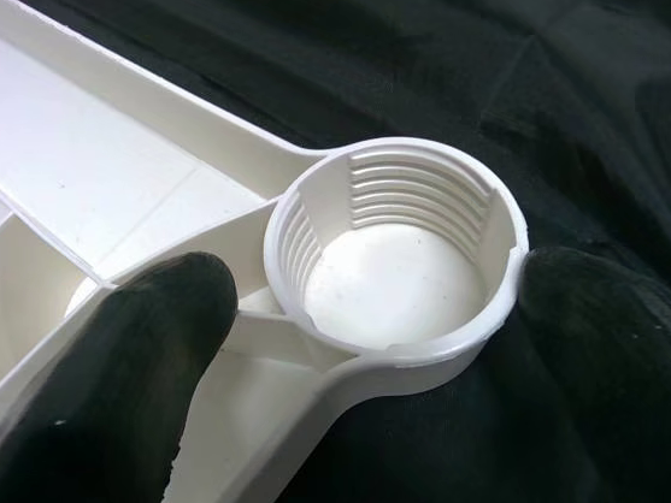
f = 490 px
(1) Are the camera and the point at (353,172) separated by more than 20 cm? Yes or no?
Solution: No
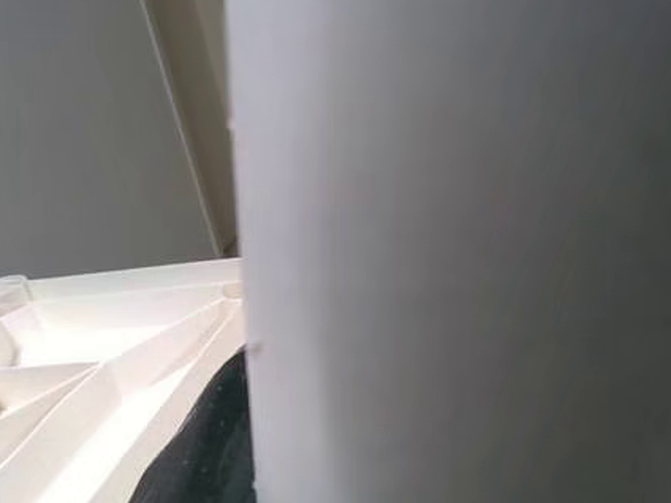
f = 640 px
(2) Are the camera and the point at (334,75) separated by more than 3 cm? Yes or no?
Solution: Yes
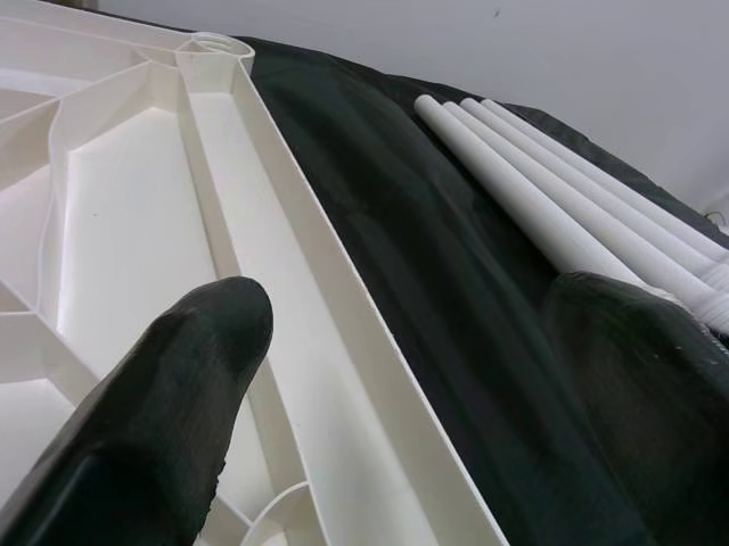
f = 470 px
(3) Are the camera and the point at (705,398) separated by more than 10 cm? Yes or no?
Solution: No
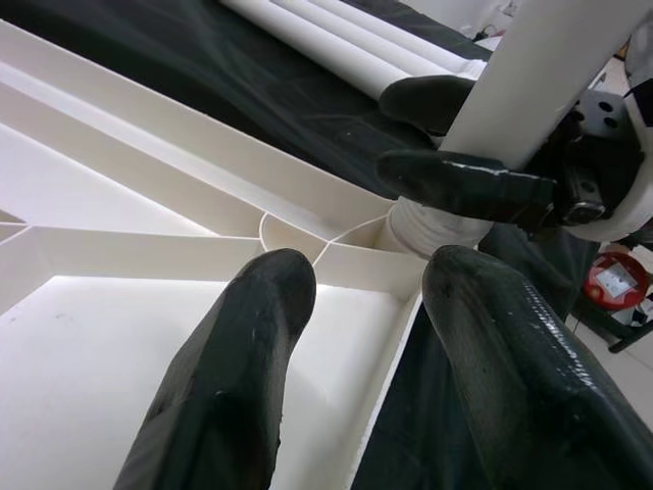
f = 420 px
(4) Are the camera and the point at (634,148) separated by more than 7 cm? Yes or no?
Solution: Yes
